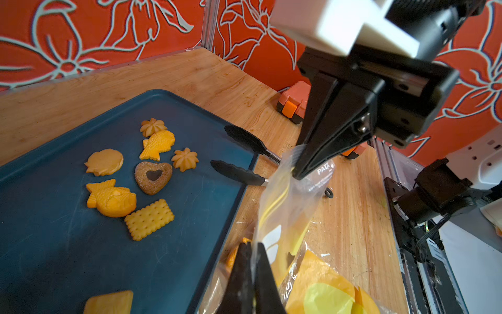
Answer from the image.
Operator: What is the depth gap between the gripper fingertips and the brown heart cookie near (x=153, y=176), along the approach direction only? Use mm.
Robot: Approximately 150 mm.
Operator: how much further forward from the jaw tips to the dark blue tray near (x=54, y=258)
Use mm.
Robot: Close to 50 mm.
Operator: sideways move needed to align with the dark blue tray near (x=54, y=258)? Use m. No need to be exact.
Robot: 0.20 m left, approximately.
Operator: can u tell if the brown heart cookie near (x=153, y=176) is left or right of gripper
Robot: Should be left.
